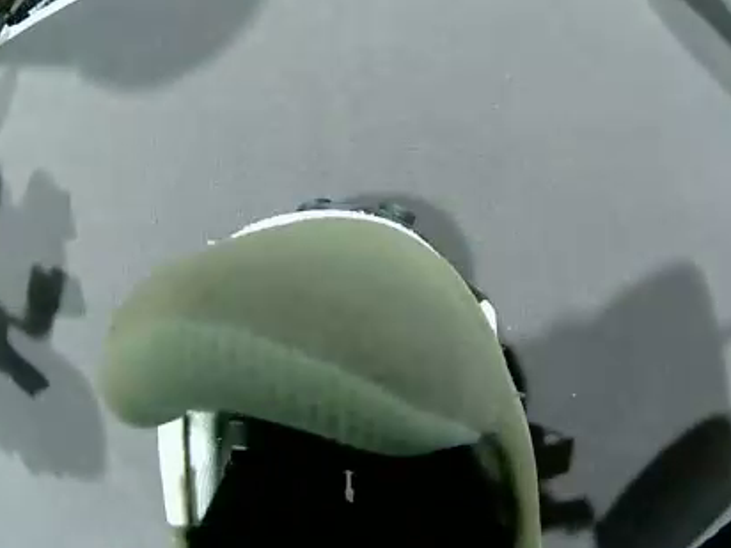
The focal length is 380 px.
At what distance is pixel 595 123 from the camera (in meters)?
0.148

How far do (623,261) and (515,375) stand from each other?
0.231ft

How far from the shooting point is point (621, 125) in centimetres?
14.7

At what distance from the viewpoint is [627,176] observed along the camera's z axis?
0.470 ft

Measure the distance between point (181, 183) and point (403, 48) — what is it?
0.420ft

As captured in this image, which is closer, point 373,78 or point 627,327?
point 627,327

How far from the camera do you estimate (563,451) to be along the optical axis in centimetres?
13.1

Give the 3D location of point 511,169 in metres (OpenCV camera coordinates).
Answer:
(0.063, -0.044, 0.149)

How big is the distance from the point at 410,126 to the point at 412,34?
0.189 ft

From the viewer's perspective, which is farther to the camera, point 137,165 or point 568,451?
point 137,165

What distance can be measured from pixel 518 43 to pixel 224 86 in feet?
0.517

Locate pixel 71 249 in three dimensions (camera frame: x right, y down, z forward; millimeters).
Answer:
(-163, -7, 162)

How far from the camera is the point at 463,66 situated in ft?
0.517

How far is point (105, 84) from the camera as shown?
17.8 cm

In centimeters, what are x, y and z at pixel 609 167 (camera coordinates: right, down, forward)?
(11.5, -4.6, 14.5)

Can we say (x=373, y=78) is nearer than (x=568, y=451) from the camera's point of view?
No

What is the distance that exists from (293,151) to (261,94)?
0.127ft

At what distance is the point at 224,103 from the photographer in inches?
6.50

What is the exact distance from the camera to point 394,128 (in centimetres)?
15.5

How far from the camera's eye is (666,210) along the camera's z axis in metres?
0.139

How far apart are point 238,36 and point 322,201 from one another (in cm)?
11.7
